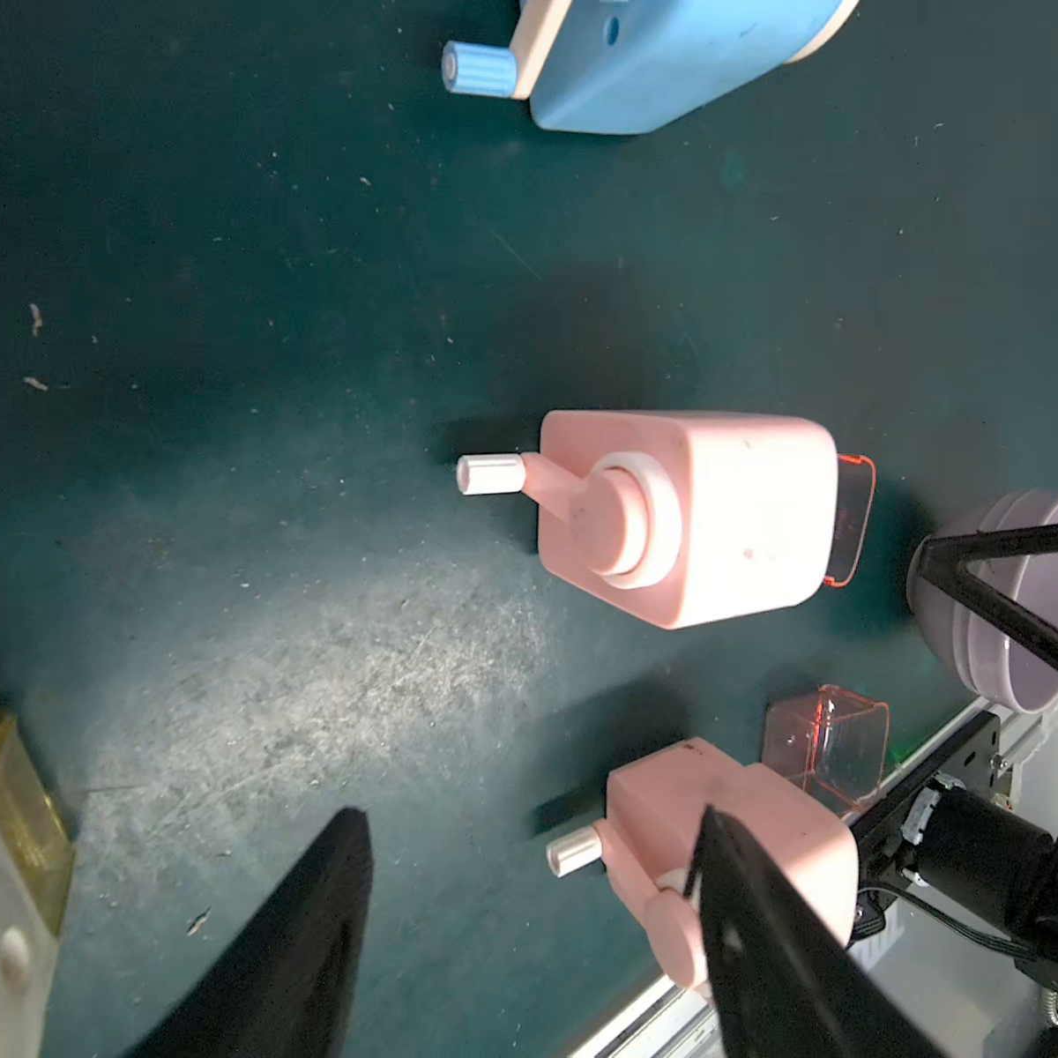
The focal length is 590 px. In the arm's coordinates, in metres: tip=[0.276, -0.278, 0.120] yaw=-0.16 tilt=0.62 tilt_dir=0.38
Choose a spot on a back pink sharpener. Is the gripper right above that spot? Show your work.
Back pink sharpener: pixel (687, 516)
Where the gripper would land: (352, 636)
Error right in the picture: about 0.068 m
Error up in the picture: about 0.040 m
Picture right, in the arm's axes = (cos(yaw), sin(yaw)) = (cos(-0.16), sin(-0.16)) = (0.987, -0.159)
Picture up, in the arm's axes = (-sin(yaw), cos(yaw)) = (0.159, 0.987)
Move = error right * picture right + error up * picture up = 0.068 * (0.987, -0.159) + 0.040 * (0.159, 0.987) = (0.073, 0.029) m
Goal = tip + move = (0.276, -0.278) + (0.073, 0.029) = (0.349, -0.249) m
Distance to move = sqrt(0.073^2 + 0.029^2) = 0.079 m
Lined up (within 0.02 m)? 0.079 >= 0.02, so no
